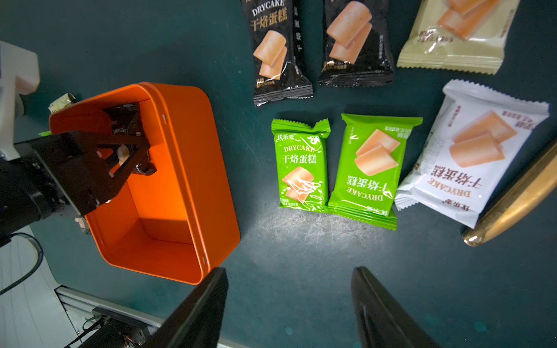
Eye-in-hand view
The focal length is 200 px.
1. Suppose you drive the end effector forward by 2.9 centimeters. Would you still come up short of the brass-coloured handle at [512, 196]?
yes
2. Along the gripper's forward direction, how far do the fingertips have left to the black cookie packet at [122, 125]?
17.6 centimeters
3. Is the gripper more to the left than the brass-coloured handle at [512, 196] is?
yes
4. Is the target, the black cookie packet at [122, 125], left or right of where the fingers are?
left
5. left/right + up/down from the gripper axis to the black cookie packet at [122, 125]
left by 20.4 centimeters, up by 2.8 centimeters
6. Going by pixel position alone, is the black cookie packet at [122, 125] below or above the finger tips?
above
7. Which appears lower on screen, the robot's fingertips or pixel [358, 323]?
pixel [358, 323]
